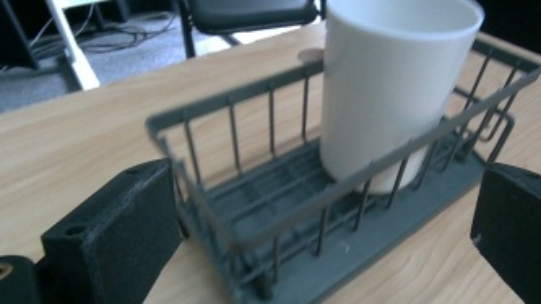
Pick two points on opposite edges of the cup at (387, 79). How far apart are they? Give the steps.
Physical span ≈ 6.4 cm
Edge pixels: (324, 78), (454, 82)
Apparent span = √((454 − 324)² + (82 − 78)²) = 130 px
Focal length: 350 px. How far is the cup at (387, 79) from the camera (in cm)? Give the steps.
Depth = focal length × physical span / apparent span = 350 × 6.4 / 130 = 17.2 cm
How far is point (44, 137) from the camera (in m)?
0.324
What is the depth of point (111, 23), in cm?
187.5
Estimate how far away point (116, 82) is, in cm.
39.3
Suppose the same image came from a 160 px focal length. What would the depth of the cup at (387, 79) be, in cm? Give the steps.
Depth = focal length × physical span / apparent span = 160 × 6.4 / 130 = 7.9 cm
